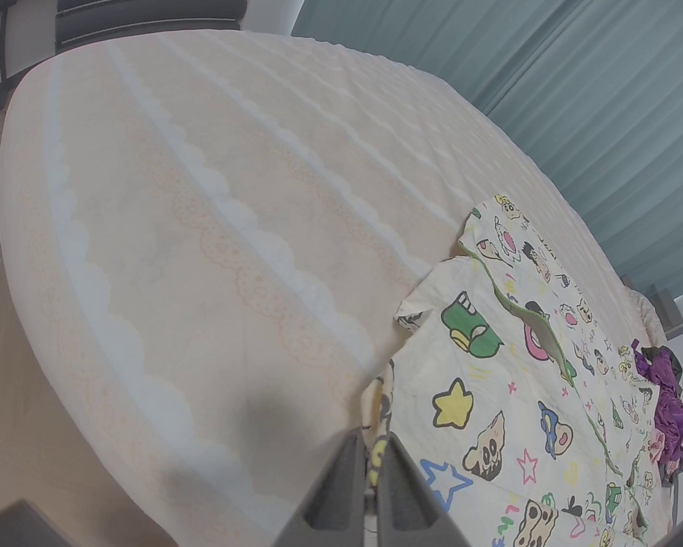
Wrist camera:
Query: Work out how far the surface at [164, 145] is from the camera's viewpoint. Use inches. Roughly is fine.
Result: I'd estimate 5 in.
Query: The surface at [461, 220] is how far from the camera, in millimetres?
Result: Maybe 228 mm.
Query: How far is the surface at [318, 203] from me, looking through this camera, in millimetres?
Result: Depth: 157 mm.
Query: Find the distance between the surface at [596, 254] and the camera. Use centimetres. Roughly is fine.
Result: Its depth is about 64 cm.
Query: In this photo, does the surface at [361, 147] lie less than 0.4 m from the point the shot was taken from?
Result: yes
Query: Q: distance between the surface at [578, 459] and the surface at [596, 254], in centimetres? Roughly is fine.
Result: About 94 cm apart.
